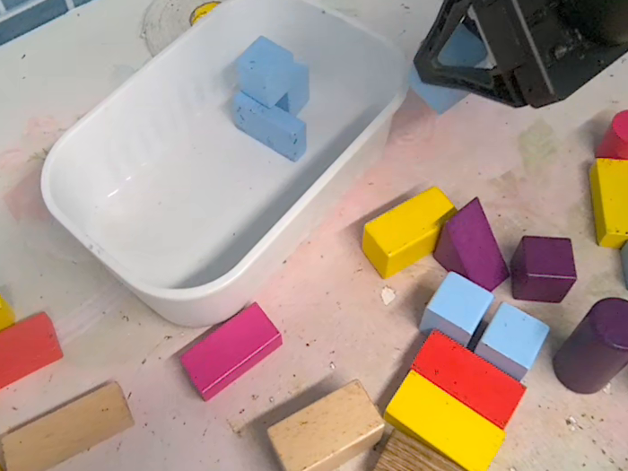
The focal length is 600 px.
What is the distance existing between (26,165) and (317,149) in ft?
0.756

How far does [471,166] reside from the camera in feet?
1.491

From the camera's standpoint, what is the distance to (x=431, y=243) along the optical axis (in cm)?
40.7

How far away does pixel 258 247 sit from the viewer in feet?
1.143

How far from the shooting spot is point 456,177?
45.0 centimetres

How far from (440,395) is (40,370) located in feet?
0.818

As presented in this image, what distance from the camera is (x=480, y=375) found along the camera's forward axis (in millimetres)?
357

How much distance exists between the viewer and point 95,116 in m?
0.399

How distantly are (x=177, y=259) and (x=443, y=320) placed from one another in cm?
18.0

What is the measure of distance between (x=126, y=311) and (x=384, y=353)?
0.562ft

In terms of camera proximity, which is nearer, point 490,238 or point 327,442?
point 327,442

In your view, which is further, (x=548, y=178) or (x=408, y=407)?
(x=548, y=178)

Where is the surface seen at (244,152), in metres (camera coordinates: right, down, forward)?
(-0.056, -0.059, 0.462)

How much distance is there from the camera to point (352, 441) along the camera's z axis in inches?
12.73

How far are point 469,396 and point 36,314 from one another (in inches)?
11.14

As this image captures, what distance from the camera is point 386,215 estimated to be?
0.400 m

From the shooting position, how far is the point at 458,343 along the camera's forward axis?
0.369 m

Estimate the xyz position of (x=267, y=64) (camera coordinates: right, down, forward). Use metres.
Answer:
(-0.036, -0.114, 0.435)

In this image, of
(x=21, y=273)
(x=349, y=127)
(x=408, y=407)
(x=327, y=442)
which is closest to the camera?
(x=327, y=442)

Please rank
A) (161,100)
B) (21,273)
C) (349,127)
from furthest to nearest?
(349,127) → (161,100) → (21,273)

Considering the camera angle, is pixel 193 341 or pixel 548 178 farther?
pixel 548 178

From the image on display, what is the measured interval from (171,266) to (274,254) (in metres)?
0.082

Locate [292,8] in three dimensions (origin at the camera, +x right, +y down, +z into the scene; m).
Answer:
(-0.019, -0.154, 0.445)
